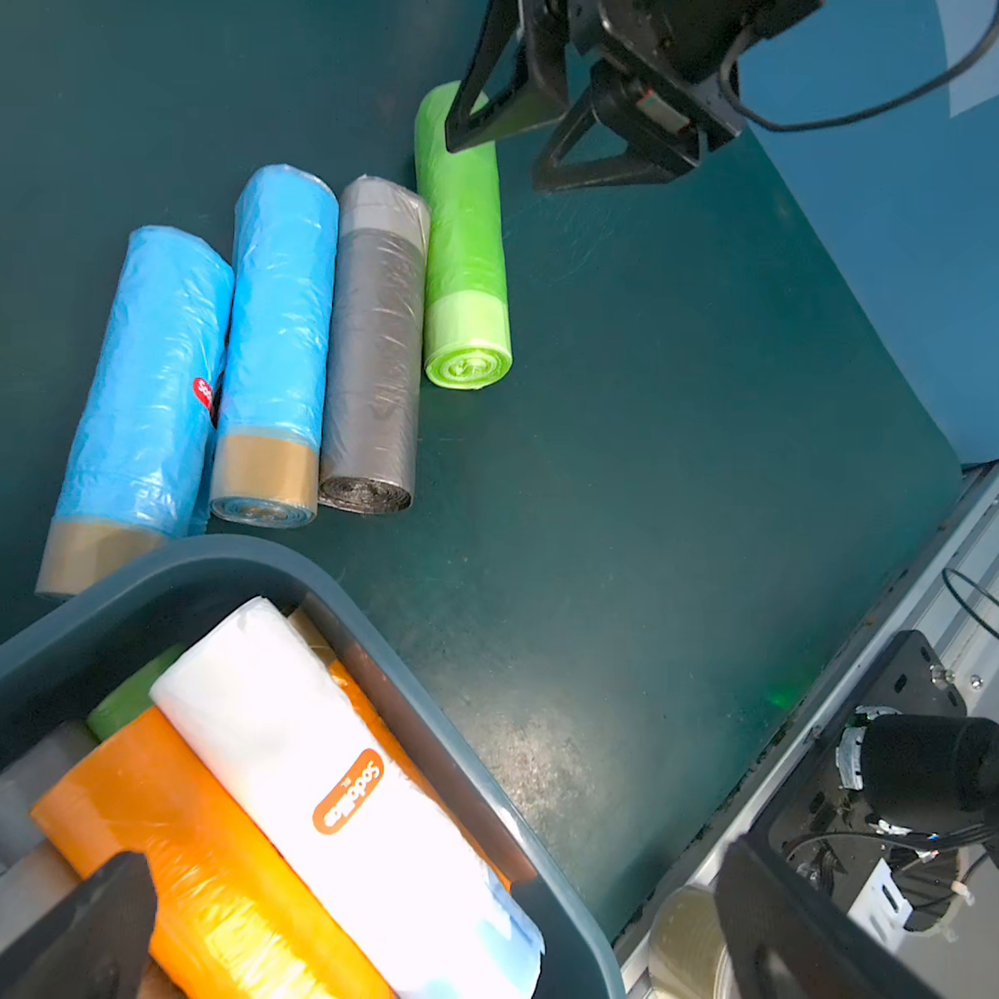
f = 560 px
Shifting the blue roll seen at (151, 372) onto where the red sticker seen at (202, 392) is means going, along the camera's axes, 1.7 centimetres right, 0.6 centimetres down and 0.8 centimetres forward.
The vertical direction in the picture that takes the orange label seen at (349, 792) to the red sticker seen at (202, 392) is up.
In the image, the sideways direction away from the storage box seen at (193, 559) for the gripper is right.
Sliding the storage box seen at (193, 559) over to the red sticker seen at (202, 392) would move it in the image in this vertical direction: up.
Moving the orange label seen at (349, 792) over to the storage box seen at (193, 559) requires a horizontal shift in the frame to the left.
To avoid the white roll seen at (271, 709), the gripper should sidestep right.
